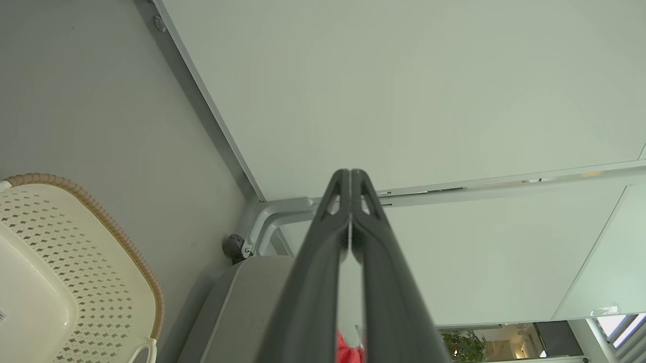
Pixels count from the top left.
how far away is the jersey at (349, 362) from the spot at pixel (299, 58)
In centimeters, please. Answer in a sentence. The real-world distance between the spot at pixel (299, 58) and the jersey at (349, 362) is approximately 65.5 cm.
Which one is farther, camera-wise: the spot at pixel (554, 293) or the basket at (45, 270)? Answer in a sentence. Between the spot at pixel (554, 293) and the basket at (45, 270), the one lying at greater depth is the spot at pixel (554, 293).
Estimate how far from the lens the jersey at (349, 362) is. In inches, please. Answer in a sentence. In this image, the depth of the jersey at (349, 362) is roughly 22.5 in.
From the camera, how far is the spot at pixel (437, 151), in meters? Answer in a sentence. The spot at pixel (437, 151) appears at a camera distance of 0.766 m.
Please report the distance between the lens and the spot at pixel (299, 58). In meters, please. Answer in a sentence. From the lens, the spot at pixel (299, 58) is about 0.635 m away.
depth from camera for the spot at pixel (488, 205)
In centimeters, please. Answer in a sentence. Relative to the camera, the spot at pixel (488, 205) sits at a depth of 87.7 cm.
